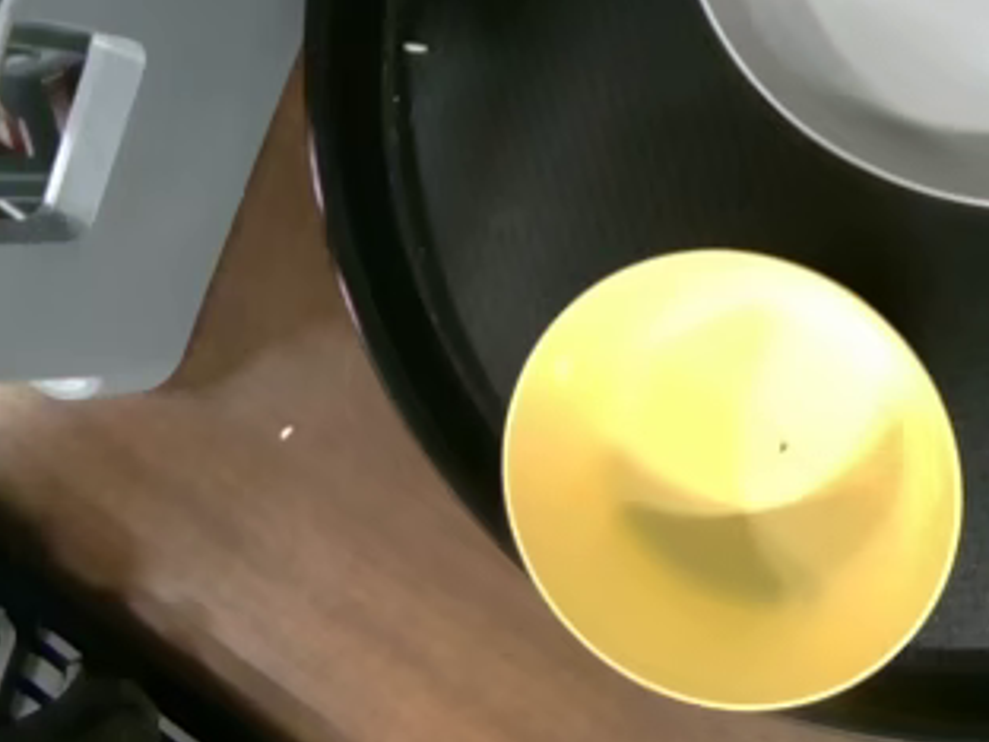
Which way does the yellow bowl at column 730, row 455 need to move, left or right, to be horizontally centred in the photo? left
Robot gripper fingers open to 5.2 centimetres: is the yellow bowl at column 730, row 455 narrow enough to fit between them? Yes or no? no
